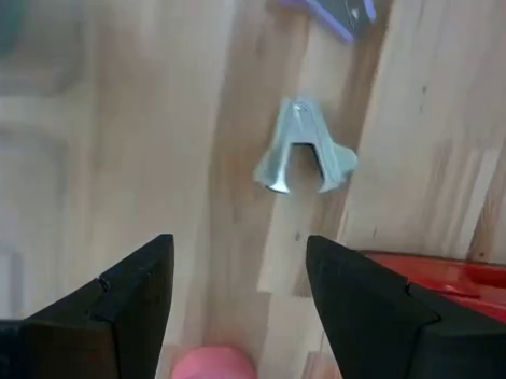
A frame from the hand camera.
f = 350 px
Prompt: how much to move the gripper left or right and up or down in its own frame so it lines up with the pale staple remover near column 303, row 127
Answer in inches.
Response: Right by 1.6 inches; up by 1.0 inches

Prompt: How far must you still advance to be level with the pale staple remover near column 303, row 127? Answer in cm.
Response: 9.9 centimetres

